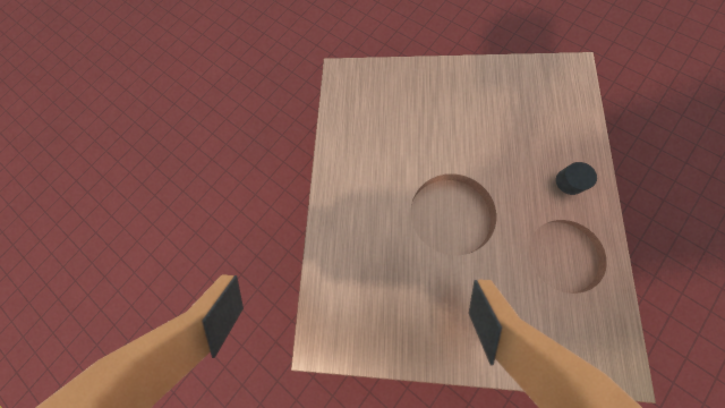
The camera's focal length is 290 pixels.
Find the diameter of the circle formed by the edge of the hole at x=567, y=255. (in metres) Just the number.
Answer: 0.04
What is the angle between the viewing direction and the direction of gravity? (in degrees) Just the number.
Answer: 16
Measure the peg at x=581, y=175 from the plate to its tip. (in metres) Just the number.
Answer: 0.01
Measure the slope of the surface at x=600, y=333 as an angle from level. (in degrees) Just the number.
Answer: 0
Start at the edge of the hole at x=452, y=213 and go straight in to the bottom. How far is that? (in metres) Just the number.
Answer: 0.01
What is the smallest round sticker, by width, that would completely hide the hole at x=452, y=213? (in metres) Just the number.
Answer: 0.04
